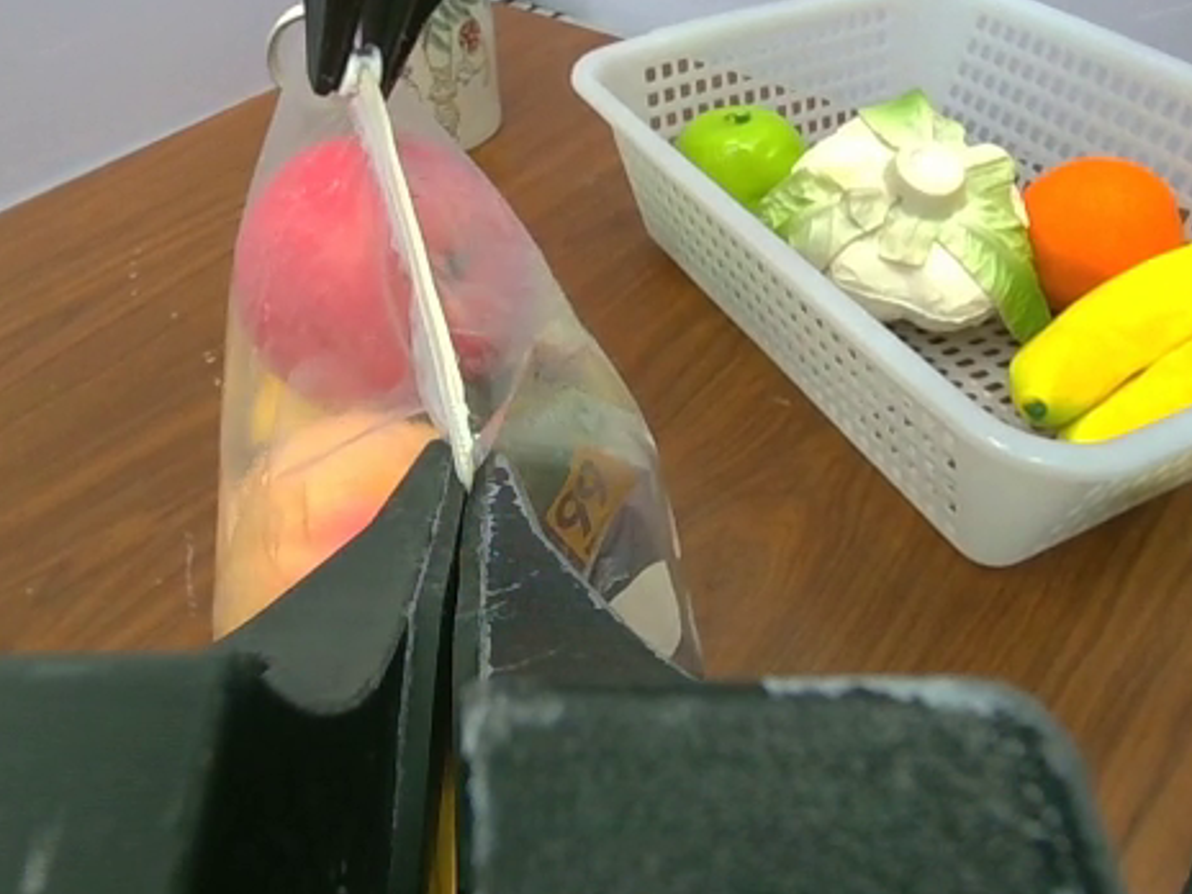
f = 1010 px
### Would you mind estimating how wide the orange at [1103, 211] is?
Around 6.6 centimetres, I'd say.

